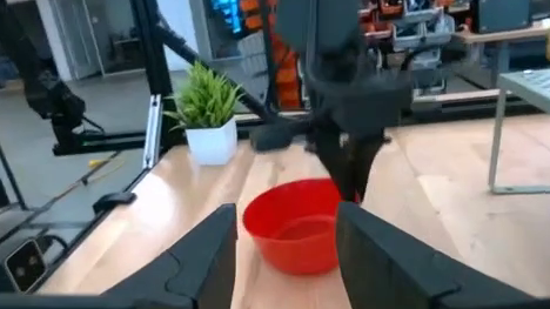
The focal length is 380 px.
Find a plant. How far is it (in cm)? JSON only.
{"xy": [206, 98], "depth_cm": 59.2}
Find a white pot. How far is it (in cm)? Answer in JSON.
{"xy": [212, 142], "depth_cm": 61.9}
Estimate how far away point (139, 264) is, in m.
0.408
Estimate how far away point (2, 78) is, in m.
4.174
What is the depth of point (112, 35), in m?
4.489
